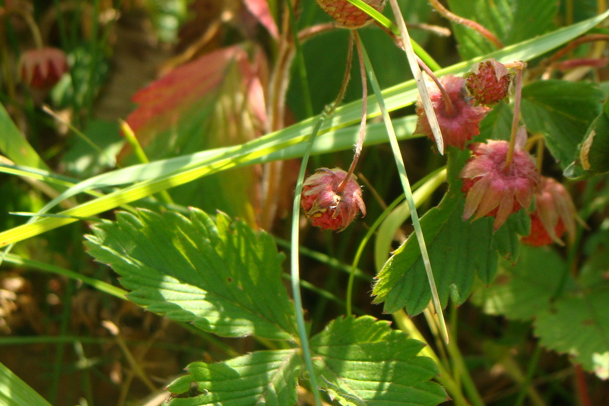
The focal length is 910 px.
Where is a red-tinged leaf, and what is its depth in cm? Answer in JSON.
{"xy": [206, 123], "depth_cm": 20.0}
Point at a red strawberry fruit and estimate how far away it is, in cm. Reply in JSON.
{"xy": [498, 181], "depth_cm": 14.5}
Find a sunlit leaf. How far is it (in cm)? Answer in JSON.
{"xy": [199, 271], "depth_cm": 15.7}
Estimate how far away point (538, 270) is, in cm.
20.2
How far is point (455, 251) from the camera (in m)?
0.153
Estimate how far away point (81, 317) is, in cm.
21.1
